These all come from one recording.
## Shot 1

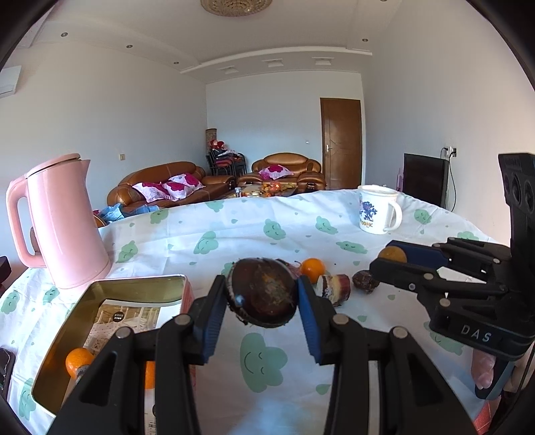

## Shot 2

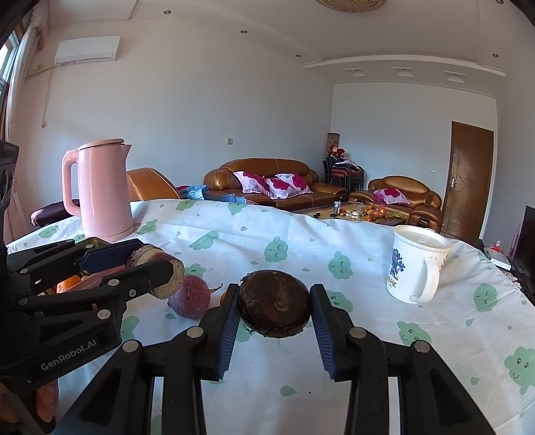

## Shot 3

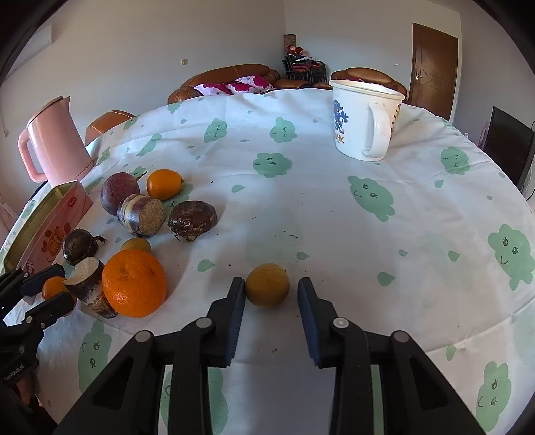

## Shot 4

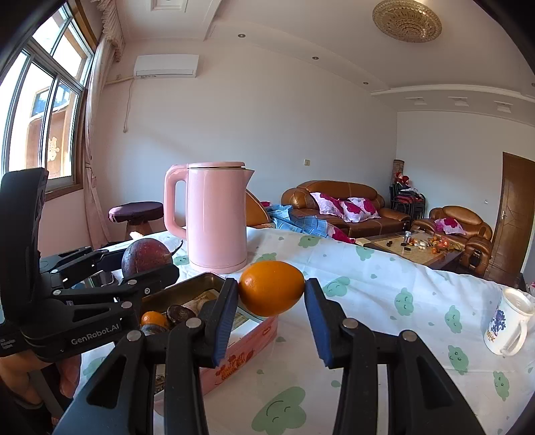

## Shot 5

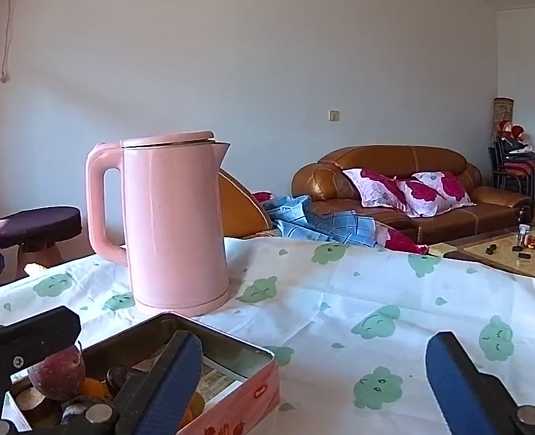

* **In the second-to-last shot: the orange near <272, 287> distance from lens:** 11.1cm
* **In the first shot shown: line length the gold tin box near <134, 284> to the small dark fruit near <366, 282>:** 29.6cm
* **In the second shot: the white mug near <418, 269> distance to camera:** 24.0cm
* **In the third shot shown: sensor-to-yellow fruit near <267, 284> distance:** 11.0cm
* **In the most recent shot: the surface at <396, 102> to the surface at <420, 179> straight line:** 86.1cm
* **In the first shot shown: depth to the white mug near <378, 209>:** 38.4cm
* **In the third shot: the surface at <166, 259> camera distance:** 15.1cm
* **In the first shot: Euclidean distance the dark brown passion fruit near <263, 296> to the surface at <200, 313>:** 3.2cm
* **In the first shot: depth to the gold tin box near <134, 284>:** 21.7cm
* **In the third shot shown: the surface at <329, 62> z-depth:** 287.2cm
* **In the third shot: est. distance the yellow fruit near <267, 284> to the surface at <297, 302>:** 2.5cm
